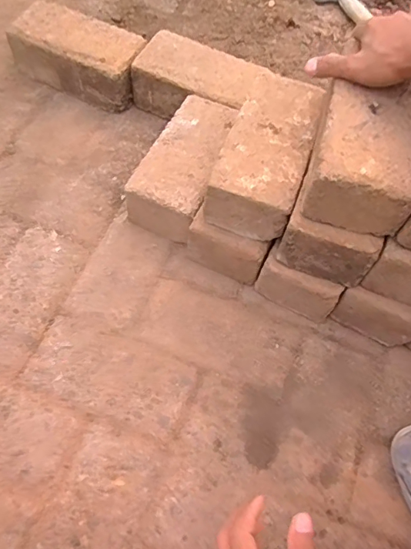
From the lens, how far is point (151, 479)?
502 mm

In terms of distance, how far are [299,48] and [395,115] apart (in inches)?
19.46

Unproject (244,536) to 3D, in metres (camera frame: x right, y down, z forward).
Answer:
(0.032, 0.216, 0.357)

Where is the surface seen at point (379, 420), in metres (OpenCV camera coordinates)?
(0.219, 0.184, 0.553)

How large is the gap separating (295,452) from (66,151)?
0.569 meters

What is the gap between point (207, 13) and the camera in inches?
35.65

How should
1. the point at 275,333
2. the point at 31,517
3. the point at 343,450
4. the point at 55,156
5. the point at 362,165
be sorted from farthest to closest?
the point at 55,156
the point at 275,333
the point at 343,450
the point at 31,517
the point at 362,165

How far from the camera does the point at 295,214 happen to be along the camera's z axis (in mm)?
494

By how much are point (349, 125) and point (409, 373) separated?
0.334m

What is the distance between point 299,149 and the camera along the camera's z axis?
542 mm

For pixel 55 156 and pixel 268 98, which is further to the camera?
pixel 55 156

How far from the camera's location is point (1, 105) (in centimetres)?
76.5

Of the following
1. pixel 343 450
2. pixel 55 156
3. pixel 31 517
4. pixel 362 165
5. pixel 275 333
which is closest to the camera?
pixel 362 165

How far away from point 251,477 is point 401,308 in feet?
0.882

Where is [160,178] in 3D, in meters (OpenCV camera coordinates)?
(-0.061, -0.128, 0.607)

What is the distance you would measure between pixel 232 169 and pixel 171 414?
0.992 feet

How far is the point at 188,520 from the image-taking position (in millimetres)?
484

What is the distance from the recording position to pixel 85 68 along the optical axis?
0.714 m

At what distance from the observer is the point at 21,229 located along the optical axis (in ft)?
2.147

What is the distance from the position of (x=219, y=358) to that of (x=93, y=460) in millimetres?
197

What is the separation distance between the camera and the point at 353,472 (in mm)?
524

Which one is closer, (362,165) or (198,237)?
(362,165)

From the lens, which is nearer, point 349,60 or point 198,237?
point 349,60
